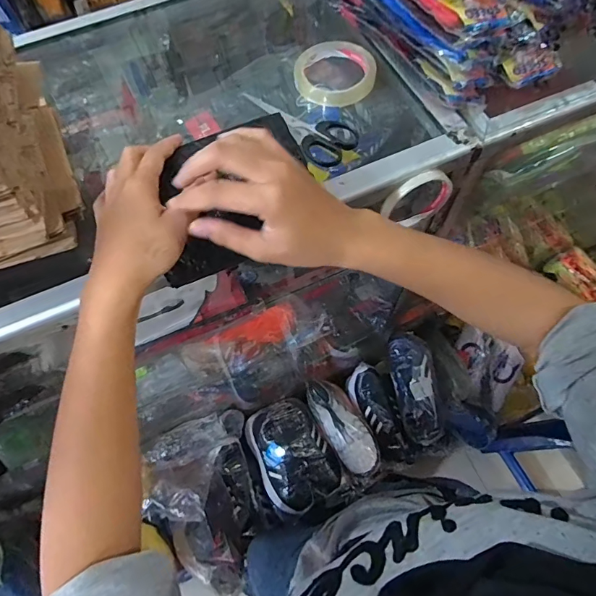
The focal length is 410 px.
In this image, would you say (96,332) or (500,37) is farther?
(500,37)

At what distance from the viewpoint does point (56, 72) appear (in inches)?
64.82

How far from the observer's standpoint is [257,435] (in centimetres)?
106.8

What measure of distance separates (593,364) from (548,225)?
114.7 cm

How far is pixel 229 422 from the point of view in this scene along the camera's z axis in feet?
3.253

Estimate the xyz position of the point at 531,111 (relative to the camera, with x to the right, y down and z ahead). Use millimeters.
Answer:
(275, -219, 488)

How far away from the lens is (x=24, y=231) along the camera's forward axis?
15.22 inches

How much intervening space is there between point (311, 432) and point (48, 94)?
5.475 feet

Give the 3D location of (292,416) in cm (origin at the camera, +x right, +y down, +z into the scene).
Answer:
(-1.4, 31.2, 108.7)

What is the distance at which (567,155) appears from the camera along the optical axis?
2.123 ft

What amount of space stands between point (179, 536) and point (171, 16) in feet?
6.173

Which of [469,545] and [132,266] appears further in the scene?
[132,266]

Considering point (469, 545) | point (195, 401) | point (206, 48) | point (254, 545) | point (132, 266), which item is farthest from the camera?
point (206, 48)

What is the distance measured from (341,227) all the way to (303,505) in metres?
0.920

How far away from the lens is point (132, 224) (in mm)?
306

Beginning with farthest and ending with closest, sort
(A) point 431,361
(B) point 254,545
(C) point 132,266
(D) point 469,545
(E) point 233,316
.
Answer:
(A) point 431,361 > (B) point 254,545 > (E) point 233,316 > (C) point 132,266 > (D) point 469,545

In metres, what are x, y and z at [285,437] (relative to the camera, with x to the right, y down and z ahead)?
(-0.032, 0.355, 1.057)

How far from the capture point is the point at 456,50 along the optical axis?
445 mm

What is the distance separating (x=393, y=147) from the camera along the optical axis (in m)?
0.532

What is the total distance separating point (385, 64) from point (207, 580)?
3.392ft

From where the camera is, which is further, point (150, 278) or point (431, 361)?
point (431, 361)

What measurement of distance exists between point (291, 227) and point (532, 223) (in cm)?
124.8

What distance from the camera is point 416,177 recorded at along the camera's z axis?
44.6cm
